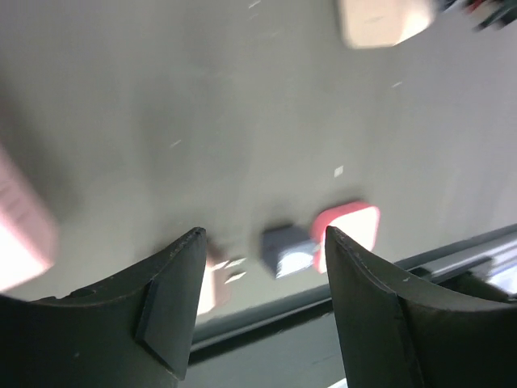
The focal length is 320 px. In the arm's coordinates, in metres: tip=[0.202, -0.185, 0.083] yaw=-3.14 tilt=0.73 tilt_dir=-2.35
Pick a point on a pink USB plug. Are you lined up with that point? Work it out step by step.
Pink USB plug: pixel (27, 225)
Spot straight below the gripper: (206, 189)
Error right in the image ≈ -0.093 m
Error up in the image ≈ 0.010 m, after correcting for the viewing angle (in raw pixels, the point is below the landing spot)
Image right, in the arm's axes = (cos(yaw), sin(yaw)) = (cos(-3.14), sin(-3.14)) = (-1.000, -0.002)
Image up, in the arm's axes = (-sin(yaw), cos(yaw)) = (0.002, -1.000)
Move = error right · image right + error up · image up = -0.093 · (-1.000, -0.002) + 0.010 · (0.002, -1.000) = (0.093, -0.010) m
Target = tip + move = (0.202, -0.185) + (0.093, -0.010) = (0.295, -0.195) m
Length of the move = √(0.093² + (-0.010)²) = 0.094 m
Lined up (within 0.02 m)? 0.094 ≥ 0.02, so no
